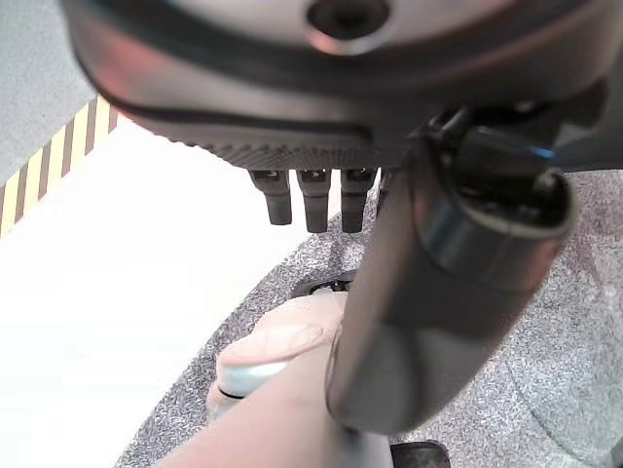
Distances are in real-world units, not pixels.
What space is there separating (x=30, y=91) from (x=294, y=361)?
0.797 metres

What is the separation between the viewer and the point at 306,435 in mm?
95

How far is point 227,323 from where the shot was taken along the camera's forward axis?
519mm

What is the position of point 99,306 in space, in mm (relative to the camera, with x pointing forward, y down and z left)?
(525, 108, 407)

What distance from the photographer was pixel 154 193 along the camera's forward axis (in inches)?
21.58

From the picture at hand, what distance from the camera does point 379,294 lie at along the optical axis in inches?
2.65

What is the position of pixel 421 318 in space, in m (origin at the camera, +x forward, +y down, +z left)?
(0.063, 0.016, -0.021)

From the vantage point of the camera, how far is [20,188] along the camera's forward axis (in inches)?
21.79

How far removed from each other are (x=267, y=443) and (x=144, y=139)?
0.633 meters

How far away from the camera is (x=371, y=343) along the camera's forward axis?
7.1 cm

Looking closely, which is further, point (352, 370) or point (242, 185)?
point (242, 185)

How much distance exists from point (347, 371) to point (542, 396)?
586mm

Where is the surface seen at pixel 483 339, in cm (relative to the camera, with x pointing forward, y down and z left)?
(6.6, 2.1, -3.5)

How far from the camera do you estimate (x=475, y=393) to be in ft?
1.623

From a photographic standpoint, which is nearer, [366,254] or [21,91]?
[366,254]

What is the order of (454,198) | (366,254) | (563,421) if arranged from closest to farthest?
(454,198) → (366,254) → (563,421)

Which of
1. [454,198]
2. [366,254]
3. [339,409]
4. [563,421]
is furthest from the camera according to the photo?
[563,421]

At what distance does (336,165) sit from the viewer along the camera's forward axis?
3.37 inches

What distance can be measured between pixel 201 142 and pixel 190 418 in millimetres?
577

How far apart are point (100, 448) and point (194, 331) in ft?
0.817

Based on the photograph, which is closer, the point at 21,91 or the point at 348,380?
the point at 348,380

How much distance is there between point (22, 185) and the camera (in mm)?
554

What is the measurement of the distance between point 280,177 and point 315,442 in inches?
4.16
